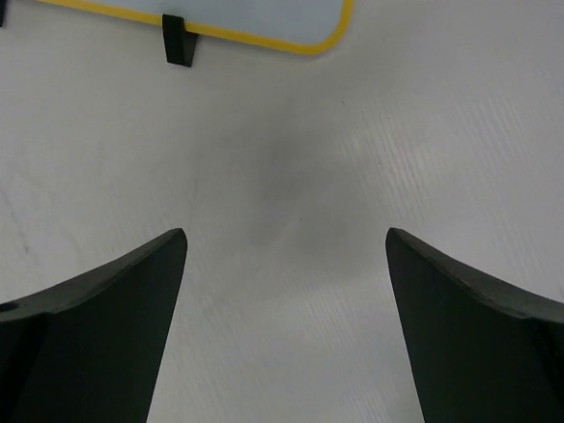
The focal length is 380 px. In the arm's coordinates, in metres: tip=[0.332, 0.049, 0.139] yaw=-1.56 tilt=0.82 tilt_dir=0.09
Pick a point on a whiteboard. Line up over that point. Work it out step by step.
Whiteboard: at (290, 5)
Going straight down, the gripper lands at: (301, 210)
Gap right in the picture ≈ -0.008 m
Gap up in the picture ≈ 0.138 m
Picture right, in the arm's axes = (cos(yaw), sin(yaw)) = (cos(-1.56), sin(-1.56)) = (0.011, -1.000)
Picture up, in the arm's axes = (-sin(yaw), cos(yaw)) = (1.000, 0.011)
Move = gap right × picture right + gap up × picture up = -0.008 × (0.011, -1.000) + 0.138 × (1.000, 0.011) = (0.138, 0.010) m
Target = tip + move = (0.332, 0.049) + (0.138, 0.010) = (0.470, 0.059) m
Length of the move = √(0.138² + 0.010²) = 0.138 m
Lined up to begin with (within 0.02 m)? 0.138 ≥ 0.02, so no
